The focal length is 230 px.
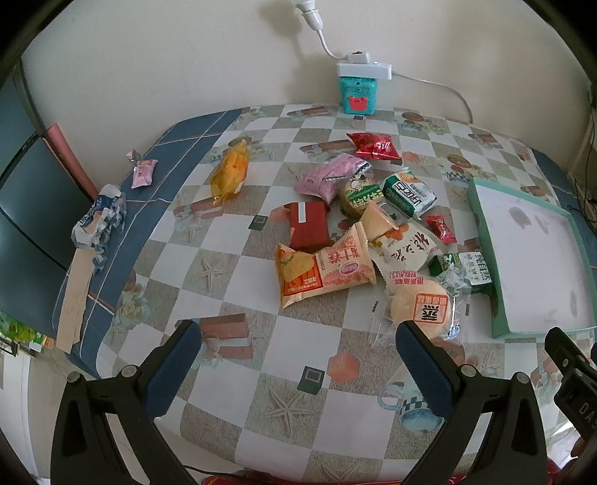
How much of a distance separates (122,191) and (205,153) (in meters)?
0.240

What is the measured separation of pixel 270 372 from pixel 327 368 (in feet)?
0.178

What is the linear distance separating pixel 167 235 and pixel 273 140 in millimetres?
264

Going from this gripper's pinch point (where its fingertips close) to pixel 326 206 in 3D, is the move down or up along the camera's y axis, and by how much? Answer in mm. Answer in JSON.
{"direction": "up", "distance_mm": 96}

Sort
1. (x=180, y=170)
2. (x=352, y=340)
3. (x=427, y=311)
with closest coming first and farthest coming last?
(x=427, y=311) < (x=352, y=340) < (x=180, y=170)

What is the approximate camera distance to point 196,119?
56.2 centimetres

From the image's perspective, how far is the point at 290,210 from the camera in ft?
0.879

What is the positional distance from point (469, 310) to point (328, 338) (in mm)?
160

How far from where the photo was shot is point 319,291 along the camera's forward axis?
0.710 ft

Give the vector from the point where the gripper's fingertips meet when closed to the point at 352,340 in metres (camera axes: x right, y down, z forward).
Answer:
(0.053, 0.045, 0.073)

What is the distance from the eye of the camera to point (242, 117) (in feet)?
1.604

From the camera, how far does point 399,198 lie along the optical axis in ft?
0.847

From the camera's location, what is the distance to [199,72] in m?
0.440

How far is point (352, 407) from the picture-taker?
0.169 m

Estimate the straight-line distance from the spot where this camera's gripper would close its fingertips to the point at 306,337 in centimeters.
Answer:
9.3

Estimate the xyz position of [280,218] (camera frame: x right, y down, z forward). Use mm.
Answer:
(-22, -49, 295)

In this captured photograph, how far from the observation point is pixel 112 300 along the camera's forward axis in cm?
26.6

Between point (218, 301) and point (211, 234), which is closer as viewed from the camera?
point (218, 301)

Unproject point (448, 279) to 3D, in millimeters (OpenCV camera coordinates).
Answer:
(154, 24, 198)

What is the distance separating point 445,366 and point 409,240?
18.7 cm

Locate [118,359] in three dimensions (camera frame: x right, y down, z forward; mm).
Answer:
(-243, 139, 215)

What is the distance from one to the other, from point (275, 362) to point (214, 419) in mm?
89

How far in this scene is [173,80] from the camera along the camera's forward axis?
1.496ft

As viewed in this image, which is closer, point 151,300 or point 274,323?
point 274,323

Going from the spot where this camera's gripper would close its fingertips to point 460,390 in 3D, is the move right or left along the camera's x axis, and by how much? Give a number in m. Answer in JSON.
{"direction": "right", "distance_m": 0.056}

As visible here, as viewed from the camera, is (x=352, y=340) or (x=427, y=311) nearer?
(x=427, y=311)

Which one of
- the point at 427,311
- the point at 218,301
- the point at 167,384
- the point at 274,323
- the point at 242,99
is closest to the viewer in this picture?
the point at 167,384
